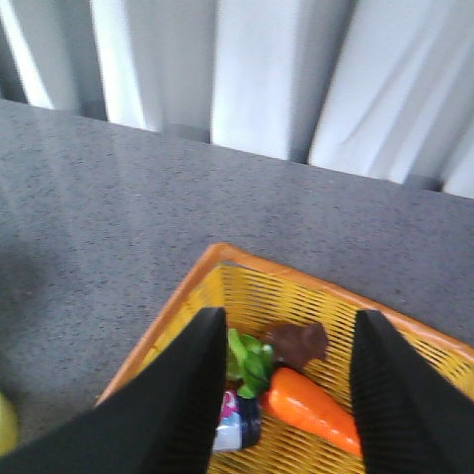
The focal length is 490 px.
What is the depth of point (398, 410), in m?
0.08
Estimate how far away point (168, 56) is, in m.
0.56
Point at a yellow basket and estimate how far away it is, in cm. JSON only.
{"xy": [261, 291], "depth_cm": 46.6}
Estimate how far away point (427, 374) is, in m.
0.08
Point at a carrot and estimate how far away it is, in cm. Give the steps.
Pixel: (294, 399)
Edges: (308, 431), (327, 394)
Apparent span = √((327 - 308)² + (431 - 394)²) = 42 px
True span ≈ 3.4 cm
Depth = focal length × true span / apparent span = 490 × 3.4 / 42 = 39.7 cm
